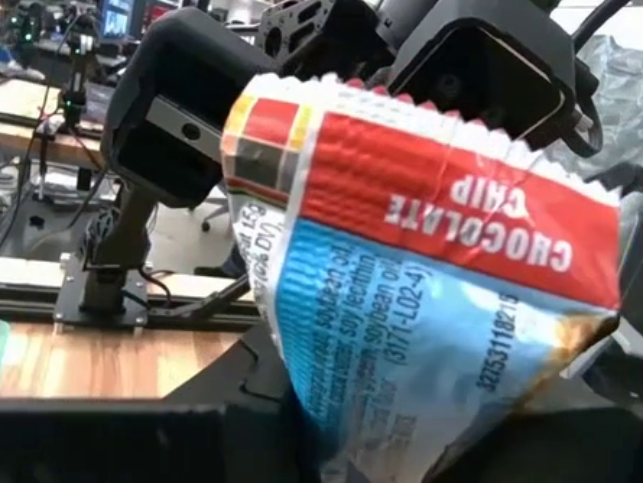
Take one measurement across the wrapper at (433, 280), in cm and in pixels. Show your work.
Actual size ≈ 4.5 cm
Opposite edges: (253, 280), (616, 280)
Size in the image = 616 - 253 = 363 px
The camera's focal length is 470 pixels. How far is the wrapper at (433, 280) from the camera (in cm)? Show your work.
Depth = focal length · actual size / size in the image = 470 · 4.5 / 363 = 5.8 cm
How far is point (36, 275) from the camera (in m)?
0.759
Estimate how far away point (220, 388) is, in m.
0.061
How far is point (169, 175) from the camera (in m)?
0.165
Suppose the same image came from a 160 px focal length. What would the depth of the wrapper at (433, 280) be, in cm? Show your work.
Depth = focal length · actual size / size in the image = 160 · 4.5 / 363 = 2.0 cm
